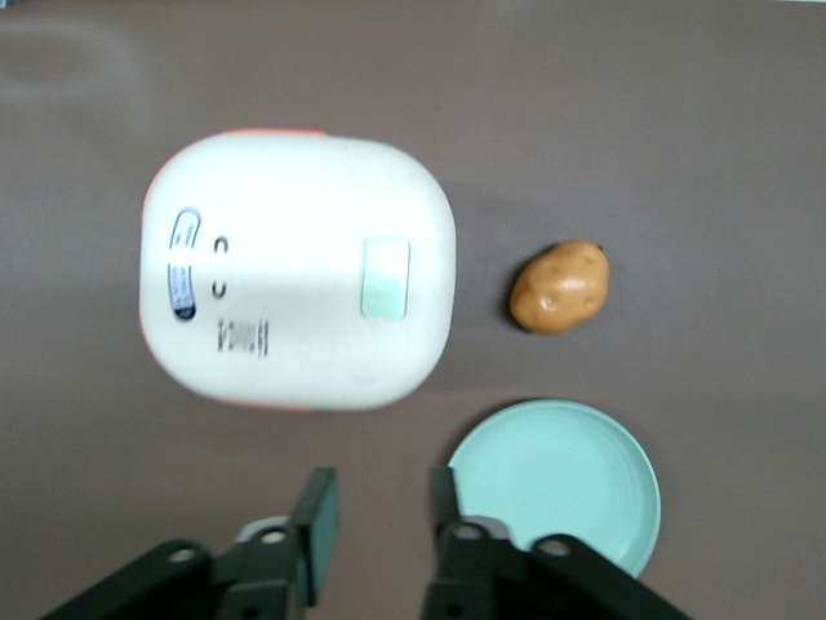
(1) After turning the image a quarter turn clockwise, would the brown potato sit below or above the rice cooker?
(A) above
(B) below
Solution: (B)
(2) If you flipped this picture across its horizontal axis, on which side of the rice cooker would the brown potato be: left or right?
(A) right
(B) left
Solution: (A)
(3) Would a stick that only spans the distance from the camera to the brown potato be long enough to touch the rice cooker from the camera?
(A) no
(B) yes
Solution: (B)
